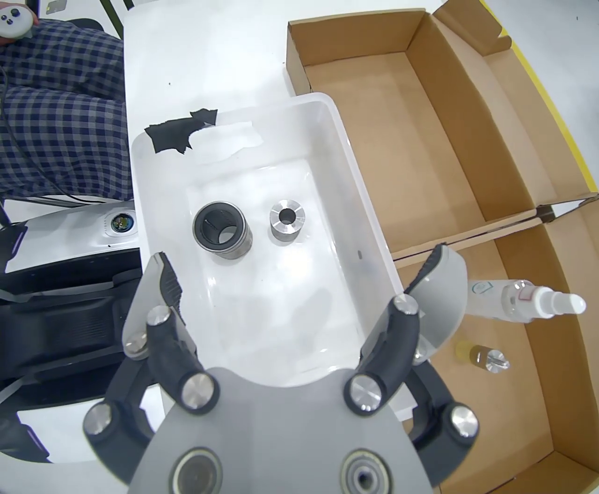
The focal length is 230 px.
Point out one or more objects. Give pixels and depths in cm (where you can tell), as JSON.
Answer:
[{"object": "clear plastic bin", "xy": [355, 187]}, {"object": "steel outer wall", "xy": [220, 230], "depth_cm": 26.9}, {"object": "smaller silver metal bushing", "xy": [286, 220], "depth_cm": 25.0}]

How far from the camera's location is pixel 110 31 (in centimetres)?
101.9

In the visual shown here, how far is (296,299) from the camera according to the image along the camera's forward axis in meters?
0.272

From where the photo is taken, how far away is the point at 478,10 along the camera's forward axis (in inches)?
11.54

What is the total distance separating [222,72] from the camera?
0.329 m

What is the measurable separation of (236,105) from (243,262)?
0.746ft

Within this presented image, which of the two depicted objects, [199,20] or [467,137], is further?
[199,20]

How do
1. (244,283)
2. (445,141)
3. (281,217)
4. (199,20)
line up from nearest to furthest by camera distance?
(281,217) → (244,283) → (445,141) → (199,20)

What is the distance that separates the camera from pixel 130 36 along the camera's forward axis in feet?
1.105

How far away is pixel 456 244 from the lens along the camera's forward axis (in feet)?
0.725

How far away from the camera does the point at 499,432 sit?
0.244 m

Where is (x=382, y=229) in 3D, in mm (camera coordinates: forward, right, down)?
(288, 118, -10)

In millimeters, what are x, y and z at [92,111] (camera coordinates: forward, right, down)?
(356, -332, -212)

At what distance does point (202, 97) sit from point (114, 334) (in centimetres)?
57.0

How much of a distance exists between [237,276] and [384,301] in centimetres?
16.8

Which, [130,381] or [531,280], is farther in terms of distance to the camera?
[531,280]

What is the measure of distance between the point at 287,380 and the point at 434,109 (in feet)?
1.407

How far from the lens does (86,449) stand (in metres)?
0.427
